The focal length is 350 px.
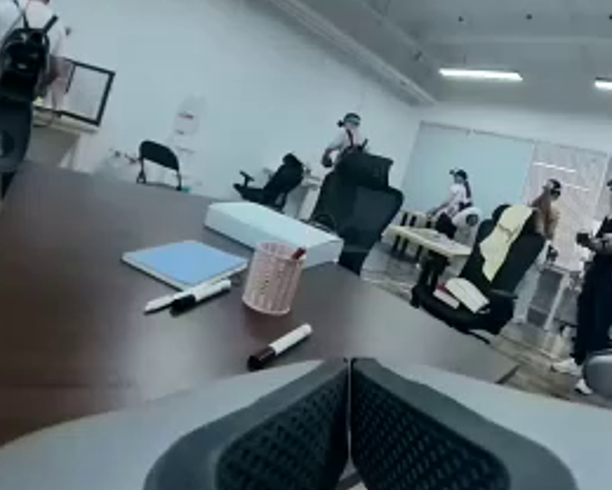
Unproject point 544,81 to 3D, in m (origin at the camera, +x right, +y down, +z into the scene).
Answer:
(3.791, -2.518, 4.503)

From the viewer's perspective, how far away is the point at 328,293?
2.539 feet

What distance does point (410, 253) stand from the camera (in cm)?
528.3

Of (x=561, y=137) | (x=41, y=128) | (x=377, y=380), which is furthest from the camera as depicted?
(x=561, y=137)

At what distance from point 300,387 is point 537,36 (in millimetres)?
5438

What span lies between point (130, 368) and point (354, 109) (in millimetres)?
5321

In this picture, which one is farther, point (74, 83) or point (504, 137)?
point (504, 137)

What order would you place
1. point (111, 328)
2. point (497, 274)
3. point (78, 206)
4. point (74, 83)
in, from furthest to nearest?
point (74, 83)
point (497, 274)
point (78, 206)
point (111, 328)

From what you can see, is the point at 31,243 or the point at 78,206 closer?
the point at 31,243

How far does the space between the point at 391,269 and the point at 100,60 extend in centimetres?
419.4

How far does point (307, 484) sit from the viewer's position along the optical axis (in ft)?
0.289

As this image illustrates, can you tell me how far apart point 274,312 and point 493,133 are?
569.6cm

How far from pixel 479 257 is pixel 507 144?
359.4 centimetres

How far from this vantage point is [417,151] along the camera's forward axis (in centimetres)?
586.2

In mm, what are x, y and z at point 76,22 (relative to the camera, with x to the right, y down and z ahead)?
(-2330, -2076, 2797)

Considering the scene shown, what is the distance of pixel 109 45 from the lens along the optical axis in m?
3.068

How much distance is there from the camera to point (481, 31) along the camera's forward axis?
13.520ft

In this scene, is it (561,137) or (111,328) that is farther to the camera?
(561,137)

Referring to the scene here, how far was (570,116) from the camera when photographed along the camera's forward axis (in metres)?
4.259

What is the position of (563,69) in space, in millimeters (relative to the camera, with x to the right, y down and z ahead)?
(4047, -2663, 4288)

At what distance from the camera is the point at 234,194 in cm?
444.8

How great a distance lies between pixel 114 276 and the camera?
1.750 feet

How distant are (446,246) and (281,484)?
2.611 m
